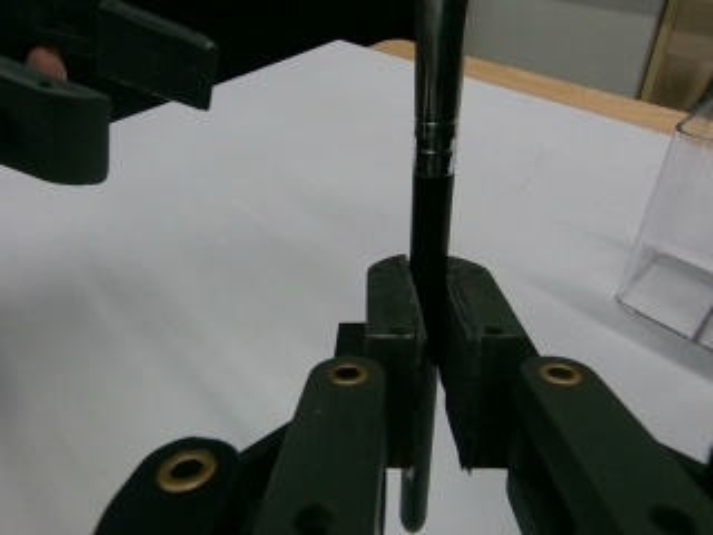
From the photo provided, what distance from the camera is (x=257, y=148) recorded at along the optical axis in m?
0.426

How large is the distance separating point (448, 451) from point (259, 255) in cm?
17.3

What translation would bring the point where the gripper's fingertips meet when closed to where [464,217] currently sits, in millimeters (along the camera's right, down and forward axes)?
(58, -40, 212)

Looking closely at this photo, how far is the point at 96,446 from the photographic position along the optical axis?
0.225m

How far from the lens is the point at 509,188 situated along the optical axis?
343 mm

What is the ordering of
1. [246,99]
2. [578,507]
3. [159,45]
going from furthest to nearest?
[246,99] → [159,45] → [578,507]

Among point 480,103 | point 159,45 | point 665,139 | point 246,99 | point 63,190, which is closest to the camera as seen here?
point 159,45

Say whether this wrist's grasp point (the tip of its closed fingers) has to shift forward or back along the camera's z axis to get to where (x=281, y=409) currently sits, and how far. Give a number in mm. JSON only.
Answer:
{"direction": "forward", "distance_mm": 117}

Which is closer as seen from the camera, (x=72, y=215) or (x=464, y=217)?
(x=464, y=217)

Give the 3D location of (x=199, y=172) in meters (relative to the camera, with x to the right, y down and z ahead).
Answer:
(-0.127, -0.077, 0.402)

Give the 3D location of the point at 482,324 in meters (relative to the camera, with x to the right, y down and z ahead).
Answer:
(0.019, 0.009, 0.073)

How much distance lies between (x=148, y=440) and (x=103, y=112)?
0.160 meters

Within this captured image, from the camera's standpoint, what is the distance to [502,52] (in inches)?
60.28

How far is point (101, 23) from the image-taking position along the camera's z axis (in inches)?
6.64

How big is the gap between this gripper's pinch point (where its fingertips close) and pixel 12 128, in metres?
0.102

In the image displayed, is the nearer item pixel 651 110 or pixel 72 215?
pixel 72 215

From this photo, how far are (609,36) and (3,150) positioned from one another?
60.43 inches

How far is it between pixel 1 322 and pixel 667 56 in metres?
1.544

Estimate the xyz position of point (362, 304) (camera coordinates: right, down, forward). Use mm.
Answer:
(4, 21, 273)

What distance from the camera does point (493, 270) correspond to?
282 millimetres

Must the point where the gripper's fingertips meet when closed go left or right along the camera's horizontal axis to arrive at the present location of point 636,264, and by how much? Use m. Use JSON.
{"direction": "right", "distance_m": 0.124}

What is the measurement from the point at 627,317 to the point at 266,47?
1374 mm

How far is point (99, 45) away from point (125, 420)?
0.163 meters

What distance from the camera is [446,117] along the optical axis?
72mm

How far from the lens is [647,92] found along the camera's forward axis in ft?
4.258

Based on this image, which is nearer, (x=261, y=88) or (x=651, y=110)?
(x=651, y=110)

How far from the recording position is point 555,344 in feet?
0.782
